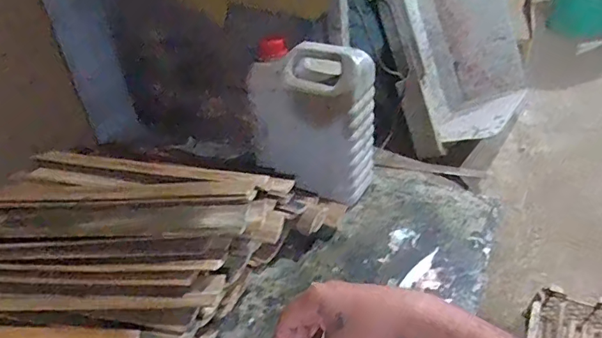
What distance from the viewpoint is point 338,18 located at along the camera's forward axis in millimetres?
693

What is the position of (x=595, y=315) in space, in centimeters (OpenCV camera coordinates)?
(56.1, 28.0, 90.2)

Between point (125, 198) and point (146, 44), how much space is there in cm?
40.8

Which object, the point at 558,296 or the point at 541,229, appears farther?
the point at 541,229

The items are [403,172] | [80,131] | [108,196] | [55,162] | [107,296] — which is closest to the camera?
[107,296]

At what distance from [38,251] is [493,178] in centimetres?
99.3

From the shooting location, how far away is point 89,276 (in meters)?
0.506

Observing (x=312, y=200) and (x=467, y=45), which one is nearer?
(x=312, y=200)

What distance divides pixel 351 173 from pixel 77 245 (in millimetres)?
370

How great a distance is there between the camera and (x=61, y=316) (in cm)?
48.4

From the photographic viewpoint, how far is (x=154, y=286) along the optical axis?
482 mm

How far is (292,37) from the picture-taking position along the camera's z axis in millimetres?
719

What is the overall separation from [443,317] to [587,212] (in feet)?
3.099

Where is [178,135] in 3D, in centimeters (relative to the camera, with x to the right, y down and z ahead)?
(-24.3, -6.7, 94.3)

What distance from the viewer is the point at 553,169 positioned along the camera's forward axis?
124.1cm

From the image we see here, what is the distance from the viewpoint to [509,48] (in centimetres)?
132.7

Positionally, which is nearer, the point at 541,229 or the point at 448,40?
the point at 541,229

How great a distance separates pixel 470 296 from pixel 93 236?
1.439ft

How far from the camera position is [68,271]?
514 millimetres

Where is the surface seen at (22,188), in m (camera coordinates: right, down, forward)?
(-0.358, 0.025, 0.609)

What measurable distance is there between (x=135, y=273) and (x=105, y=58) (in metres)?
0.538

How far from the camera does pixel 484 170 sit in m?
1.152

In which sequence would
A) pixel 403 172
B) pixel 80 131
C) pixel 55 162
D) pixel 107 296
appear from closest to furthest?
pixel 107 296 < pixel 55 162 < pixel 80 131 < pixel 403 172
